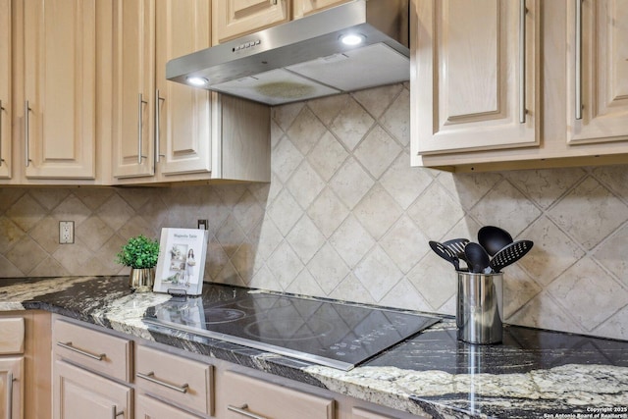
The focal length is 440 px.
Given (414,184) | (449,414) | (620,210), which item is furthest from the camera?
(414,184)

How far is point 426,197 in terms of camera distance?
1.52 meters

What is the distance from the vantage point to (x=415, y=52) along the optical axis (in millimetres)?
1202

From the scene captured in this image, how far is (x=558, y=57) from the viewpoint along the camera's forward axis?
39.8 inches

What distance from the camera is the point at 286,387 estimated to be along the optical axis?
1.08 m

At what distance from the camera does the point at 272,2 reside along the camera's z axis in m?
1.41

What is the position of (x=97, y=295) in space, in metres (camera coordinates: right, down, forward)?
(-0.91, 0.36, 1.85)

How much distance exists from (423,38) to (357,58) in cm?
22

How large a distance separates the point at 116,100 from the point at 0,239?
1.03 metres

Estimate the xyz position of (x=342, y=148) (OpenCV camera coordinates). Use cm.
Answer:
(11, -24, 173)

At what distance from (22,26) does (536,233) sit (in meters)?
2.30

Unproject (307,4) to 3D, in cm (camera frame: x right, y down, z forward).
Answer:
(-2, -63, 136)

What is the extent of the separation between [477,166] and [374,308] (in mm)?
632

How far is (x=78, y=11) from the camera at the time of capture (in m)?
2.05

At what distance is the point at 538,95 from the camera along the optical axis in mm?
1029

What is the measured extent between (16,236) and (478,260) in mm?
2314

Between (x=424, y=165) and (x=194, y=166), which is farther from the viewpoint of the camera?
(x=194, y=166)

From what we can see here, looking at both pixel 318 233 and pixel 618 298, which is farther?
pixel 318 233

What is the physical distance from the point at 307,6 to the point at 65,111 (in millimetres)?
1306

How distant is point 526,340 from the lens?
48.0 inches

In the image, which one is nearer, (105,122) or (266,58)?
(266,58)

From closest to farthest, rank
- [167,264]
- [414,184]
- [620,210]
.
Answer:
[620,210], [414,184], [167,264]

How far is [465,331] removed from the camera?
1.20 metres
